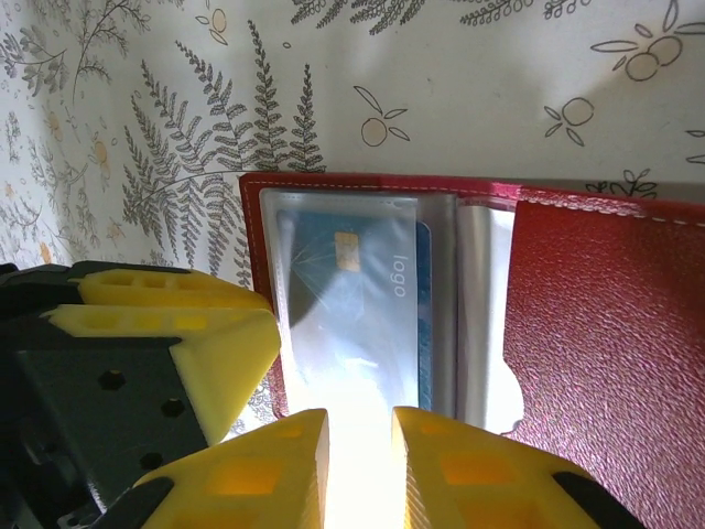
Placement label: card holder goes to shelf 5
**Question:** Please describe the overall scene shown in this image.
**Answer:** An open red card holder with clear plastic sleeves lies on a pale surface decorated with fern and fruit drawings. Yellow and black gripper parts extend into view from the left and the bottom, and a bright light shines on the lower part of the sleeves.

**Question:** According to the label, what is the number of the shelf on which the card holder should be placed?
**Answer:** The card holder should be placed on shelf 5.

**Question:** distance between the spot at (441, 447) and the blue card located at (359, 303)?
**Answer:** 0.058 metres

**Question:** Range to the spot at (441, 447)?
**Answer:** 0.071 metres

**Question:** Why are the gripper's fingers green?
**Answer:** The gripper's fingers are not green; they are yellow.

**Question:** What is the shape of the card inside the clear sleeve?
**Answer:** Rectangular with rounded corners

